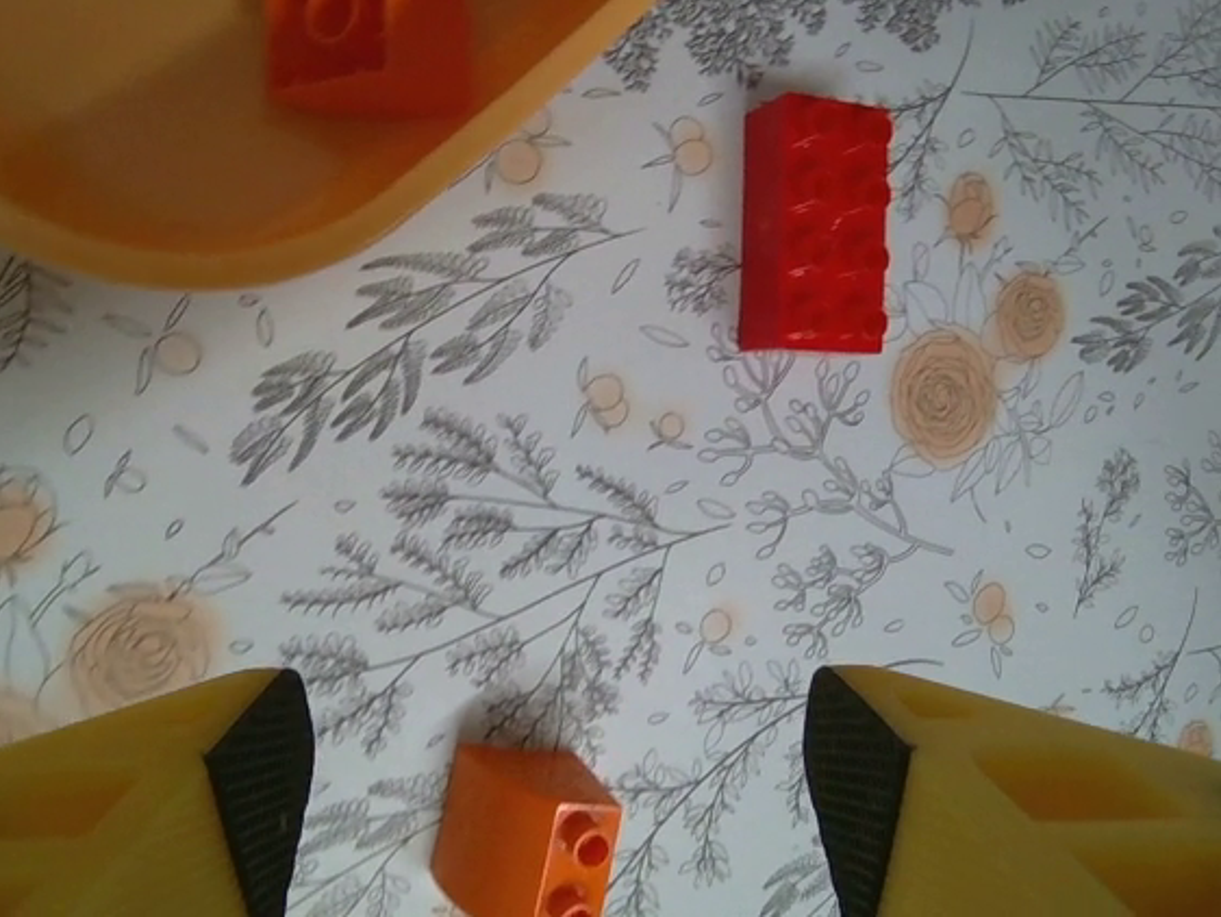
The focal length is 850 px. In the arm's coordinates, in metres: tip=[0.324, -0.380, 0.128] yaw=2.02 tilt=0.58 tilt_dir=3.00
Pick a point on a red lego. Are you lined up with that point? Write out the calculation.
Red lego: at (817, 194)
Where the gripper would land: (395, 558)
Offset right in the image ~ 0.102 m
Offset up in the image ~ 0.086 m
Image right, in the arm's axes = (cos(yaw), sin(yaw)) = (cos(2.02), sin(2.02)) = (-0.434, 0.901)
Image up, in the arm's axes = (-sin(yaw), cos(yaw)) = (-0.901, -0.434)
Move = offset right * image right + offset up * image up = 0.102 * (-0.434, 0.901) + 0.086 * (-0.901, -0.434) = (-0.122, 0.055) m
Goal = tip + move = (0.324, -0.380) + (-0.122, 0.055) = (0.202, -0.325) m
Length of the move = sqrt((-0.122)**2 + 0.055**2) = 0.134 m
Lined up (within 0.02 m)? 0.134 >= 0.02, so no
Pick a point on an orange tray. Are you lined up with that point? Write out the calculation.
Orange tray: at (53, 31)
Where the gripper would land: (395, 558)
Offset right in the image ~ -0.068 m
Offset up in the image ~ 0.112 m
Image right, in the arm's axes = (cos(yaw), sin(yaw)) = (cos(2.02), sin(2.02)) = (-0.434, 0.901)
Image up, in the arm's axes = (-sin(yaw), cos(yaw)) = (-0.901, -0.434)
Move = offset right * image right + offset up * image up = -0.068 * (-0.434, 0.901) + 0.112 * (-0.901, -0.434) = (-0.071, -0.110) m
Goal = tip + move = (0.324, -0.380) + (-0.071, -0.110) = (0.253, -0.490) m
Length of the move = sqrt((-0.071)**2 + (-0.110)**2) = 0.131 m
Lined up (within 0.02 m)? 0.131 >= 0.02, so no
